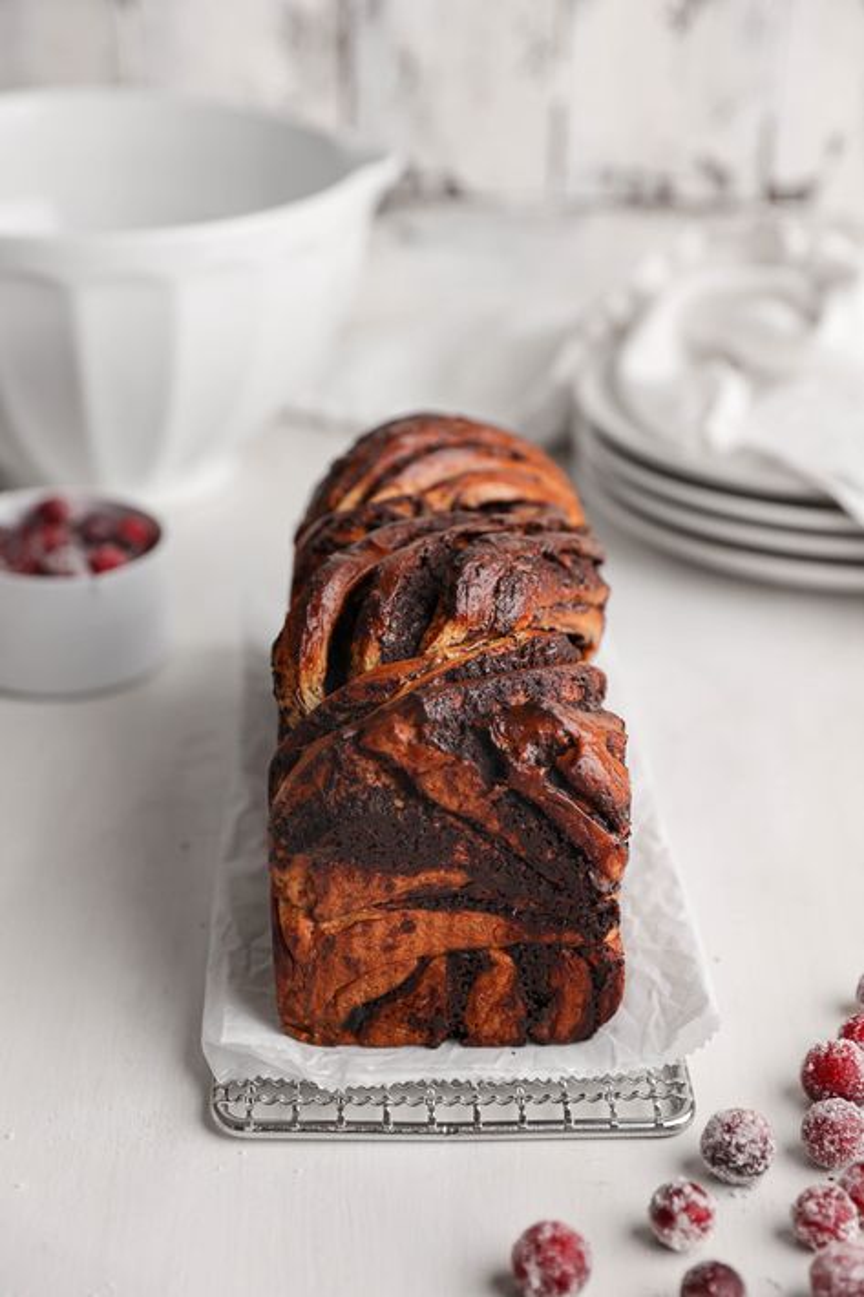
Planning a pinch grasp on the chocolate babka loaf at [446, 755]: how wide is it?

9.9 cm

Pick the farther one: the white ceramic plate at [713, 497] or the wire cooling rack at [459, 1107].

the white ceramic plate

Check whether the width of the white parchment paper at [247, 963] is under 7 cm.

no

What's the grasp width for the sugared cranberry at [738, 1146]?

2.0 cm

Checking: how far is the white parchment paper at [247, 963] from my camera right now?

83.0 cm

